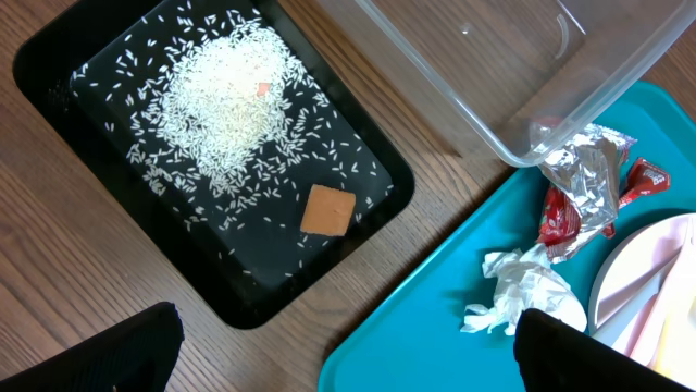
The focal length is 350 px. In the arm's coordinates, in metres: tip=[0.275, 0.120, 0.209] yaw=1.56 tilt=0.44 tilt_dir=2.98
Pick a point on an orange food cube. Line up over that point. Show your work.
Orange food cube: pixel (330, 207)
Spot straight below the gripper: (330, 232)
Gap right in the image ≈ 0.000 m
Gap up in the image ≈ 0.021 m
Image right, in the arm's axes = (cos(yaw), sin(yaw)) = (cos(1.56), sin(1.56)) = (0.011, 1.000)
Image up, in the arm's axes = (-sin(yaw), cos(yaw)) = (-1.000, 0.011)
Move = gap right · image right + gap up · image up = 0.000 · (0.011, 1.000) + 0.021 · (-1.000, 0.011) = (-0.021, 0.000) m
Target = tip + move = (0.275, 0.120) + (-0.021, 0.000) = (0.254, 0.120) m
Length of the move = √((-0.021)² + 0.000²) = 0.021 m
Lined up already (within 0.02 m)? 0.021 ≥ 0.02, so no
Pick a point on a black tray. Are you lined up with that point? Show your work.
Black tray: pixel (81, 33)
Spot straight below the gripper: (330, 232)
Gap right in the image ≈ -0.194 m
Gap up in the image ≈ 0.154 m
Image right, in the arm's axes = (cos(yaw), sin(yaw)) = (cos(1.56), sin(1.56)) = (0.011, 1.000)
Image up, in the arm's axes = (-sin(yaw), cos(yaw)) = (-1.000, 0.011)
Move = gap right · image right + gap up · image up = -0.194 · (0.011, 1.000) + 0.154 · (-1.000, 0.011) = (-0.156, -0.192) m
Target = tip + move = (0.275, 0.120) + (-0.156, -0.192) = (0.119, -0.072) m
Length of the move = √((-0.156)² + (-0.192)²) = 0.247 m
Lined up (within 0.02 m)? 0.247 ≥ 0.02, so no
